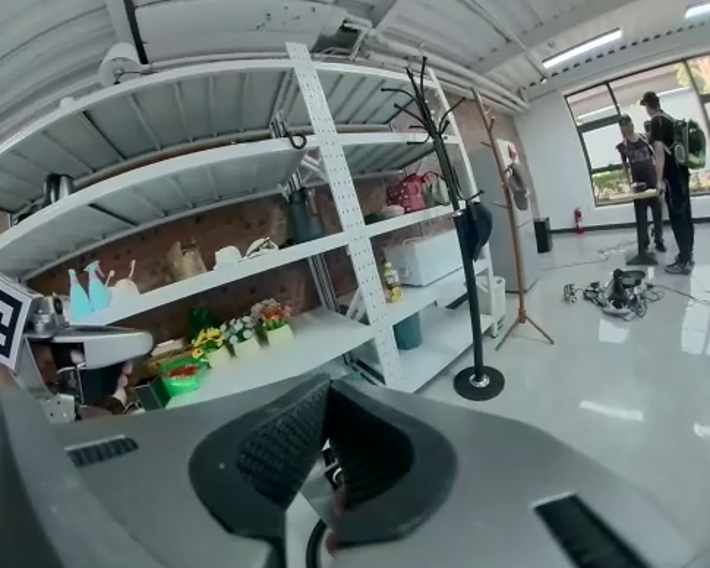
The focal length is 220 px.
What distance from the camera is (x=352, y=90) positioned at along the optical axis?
1040 millimetres

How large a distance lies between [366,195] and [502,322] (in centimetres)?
149.7

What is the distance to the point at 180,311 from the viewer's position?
1100 millimetres

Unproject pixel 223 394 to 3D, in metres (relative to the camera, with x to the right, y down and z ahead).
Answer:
(-0.468, 0.408, 0.679)

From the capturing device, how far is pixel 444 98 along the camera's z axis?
116.1cm

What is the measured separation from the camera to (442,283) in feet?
4.055

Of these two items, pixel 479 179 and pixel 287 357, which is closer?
pixel 287 357

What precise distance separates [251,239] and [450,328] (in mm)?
1500

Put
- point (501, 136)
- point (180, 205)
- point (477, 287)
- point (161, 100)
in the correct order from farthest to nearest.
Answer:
1. point (501, 136)
2. point (477, 287)
3. point (180, 205)
4. point (161, 100)

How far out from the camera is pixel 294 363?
81.3cm

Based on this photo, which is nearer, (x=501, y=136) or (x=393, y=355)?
(x=393, y=355)

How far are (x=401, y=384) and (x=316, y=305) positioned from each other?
775 mm

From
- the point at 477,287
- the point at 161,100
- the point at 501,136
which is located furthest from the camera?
the point at 501,136

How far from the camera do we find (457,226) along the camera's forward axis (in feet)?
3.269

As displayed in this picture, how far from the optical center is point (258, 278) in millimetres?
1323

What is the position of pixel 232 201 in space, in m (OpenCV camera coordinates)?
(-0.712, -0.481, 1.123)

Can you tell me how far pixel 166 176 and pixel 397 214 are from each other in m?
0.991

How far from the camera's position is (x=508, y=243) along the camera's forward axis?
1922 mm

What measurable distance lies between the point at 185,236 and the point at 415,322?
1515 mm

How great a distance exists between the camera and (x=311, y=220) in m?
0.827

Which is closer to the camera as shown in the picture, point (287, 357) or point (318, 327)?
point (287, 357)

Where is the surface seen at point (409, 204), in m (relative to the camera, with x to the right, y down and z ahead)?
(0.312, -0.449, 1.200)

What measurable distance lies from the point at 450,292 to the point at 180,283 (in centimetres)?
217.3
